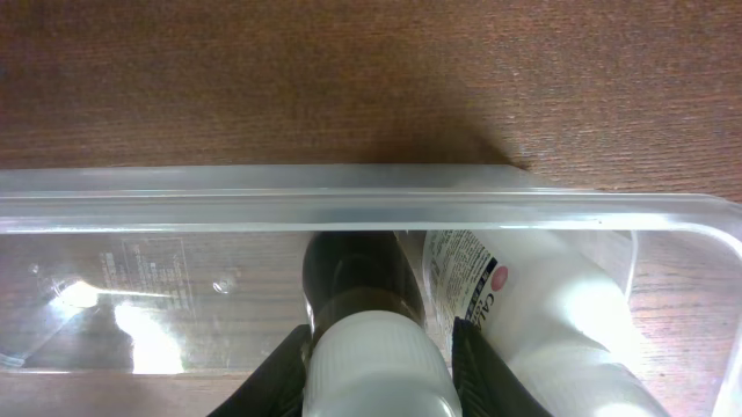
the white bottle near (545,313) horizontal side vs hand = Right.
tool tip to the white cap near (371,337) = 2.2 cm.
